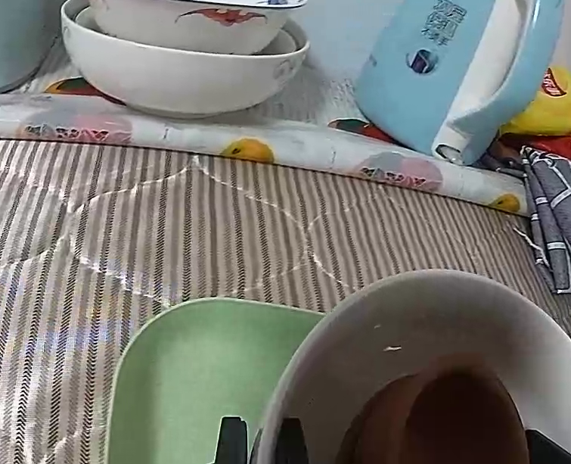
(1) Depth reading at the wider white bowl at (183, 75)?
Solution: 280 millimetres
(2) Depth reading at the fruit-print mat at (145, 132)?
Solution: 306 millimetres
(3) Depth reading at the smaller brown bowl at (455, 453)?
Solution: 117 millimetres
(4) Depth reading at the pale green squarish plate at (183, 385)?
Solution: 188 millimetres
